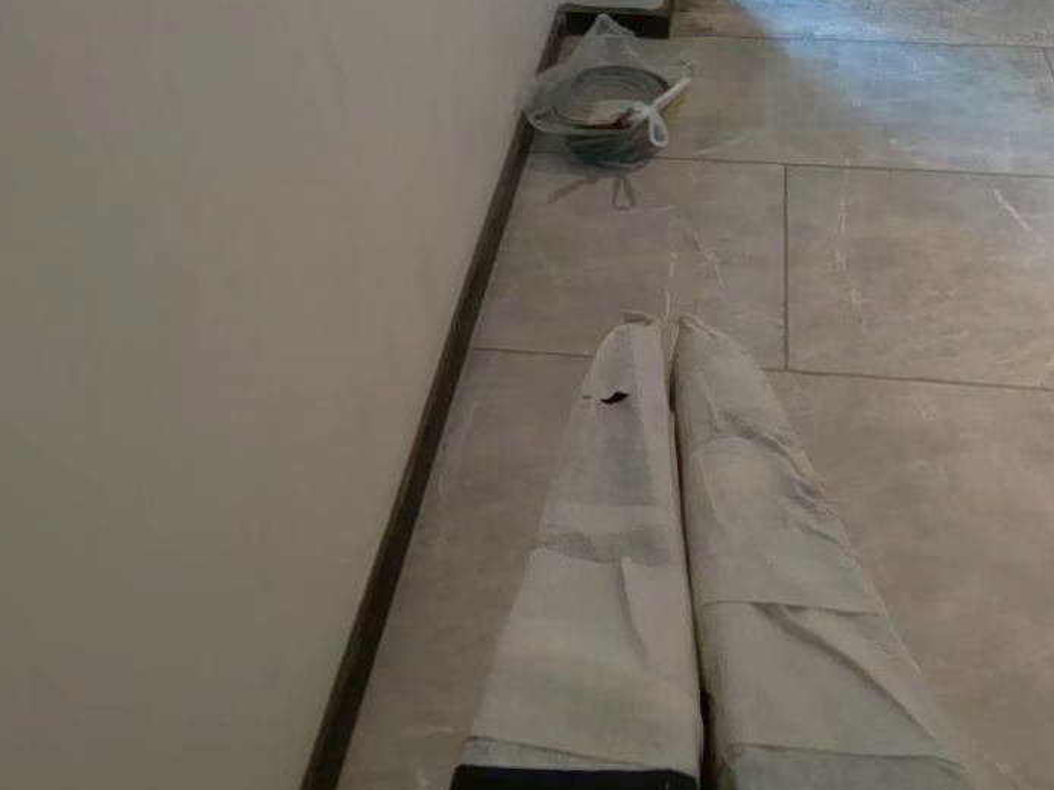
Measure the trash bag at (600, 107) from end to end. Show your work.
True span: about 17.9 cm
Edge pixels: (573, 153), (638, 44)
Span in pixels = sqrt((638 - 573)^2 + (153 - 44)^2) = 127 px
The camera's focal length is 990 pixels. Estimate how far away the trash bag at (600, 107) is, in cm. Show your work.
Depth = focal length * true span / span in pixels = 990 * 17.9 / 127 = 139.5 cm
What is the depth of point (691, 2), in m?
1.74
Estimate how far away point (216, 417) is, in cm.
59.4
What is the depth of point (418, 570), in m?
0.94
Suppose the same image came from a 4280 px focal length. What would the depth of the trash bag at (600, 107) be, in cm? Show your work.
Depth = focal length * true span / span in pixels = 4280 * 17.9 / 127 = 603.2 cm
